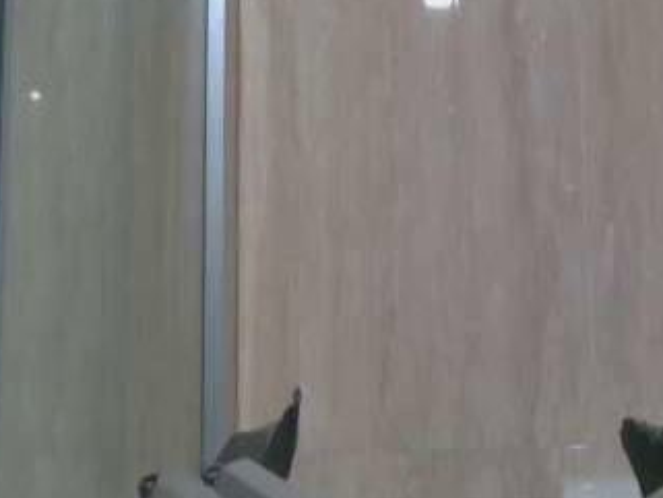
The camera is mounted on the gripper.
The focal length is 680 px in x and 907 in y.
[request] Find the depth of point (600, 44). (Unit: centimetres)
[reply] 79.0
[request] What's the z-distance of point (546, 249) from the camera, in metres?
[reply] 0.772
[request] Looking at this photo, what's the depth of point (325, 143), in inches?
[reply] 33.5
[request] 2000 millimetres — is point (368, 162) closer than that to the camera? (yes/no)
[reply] Yes.
